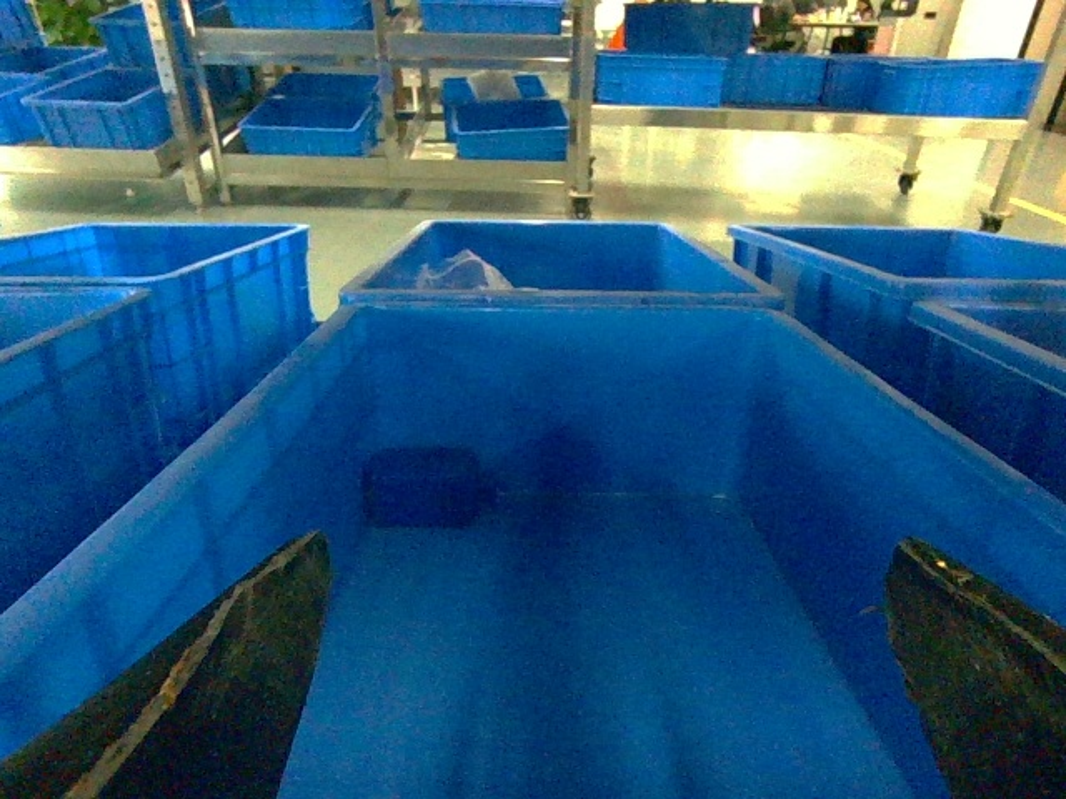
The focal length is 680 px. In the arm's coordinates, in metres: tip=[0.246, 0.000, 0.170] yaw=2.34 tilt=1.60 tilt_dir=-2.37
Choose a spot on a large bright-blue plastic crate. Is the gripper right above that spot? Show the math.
Large bright-blue plastic crate: pixel (200, 516)
Where the gripper would land: below the image
Gap right in the image ≈ -0.133 m
Gap up in the image ≈ 0.119 m
Image right, in the arm's axes = (cos(yaw), sin(yaw)) = (cos(2.34), sin(2.34)) = (-0.696, 0.718)
Image up, in the arm's axes = (-sin(yaw), cos(yaw)) = (-0.718, -0.696)
Move = gap right × image right + gap up × image up = -0.133 × (-0.696, 0.718) + 0.119 × (-0.718, -0.696) = (0.007, -0.178) m
Goal = tip + move = (0.246, 0.000) + (0.007, -0.178) = (0.253, -0.178) m
Length of the move = √(0.007² + (-0.178)²) = 0.178 m
Lined up (within 0.02 m)? 0.178 ≥ 0.02, so no
